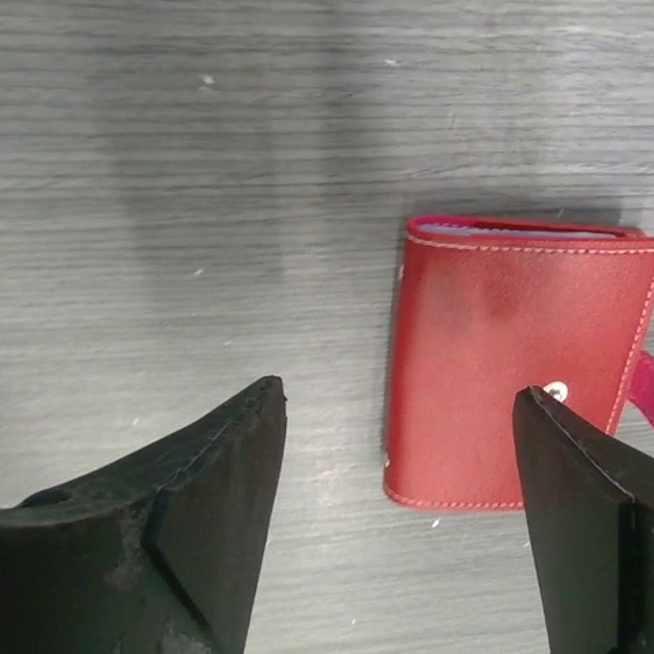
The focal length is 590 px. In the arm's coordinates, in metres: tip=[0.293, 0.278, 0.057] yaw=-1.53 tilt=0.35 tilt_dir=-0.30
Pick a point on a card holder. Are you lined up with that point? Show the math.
Card holder: pixel (529, 293)
Spot straight below the gripper: (384, 310)
Offset right in the image ≈ 0.040 m
Offset up in the image ≈ 0.012 m
Image right, in the arm's axes = (cos(yaw), sin(yaw)) = (cos(-1.53), sin(-1.53)) = (0.041, -0.999)
Image up, in the arm's axes = (-sin(yaw), cos(yaw)) = (0.999, 0.041)
Move = offset right × image right + offset up × image up = 0.040 × (0.041, -0.999) + 0.012 × (0.999, 0.041) = (0.014, -0.039) m
New position = tip + move = (0.293, 0.278) + (0.014, -0.039) = (0.307, 0.239) m
Distance to move = √(0.014² + (-0.039)²) = 0.041 m
Lined up (within 0.02 m)? 0.041 ≥ 0.02, so no
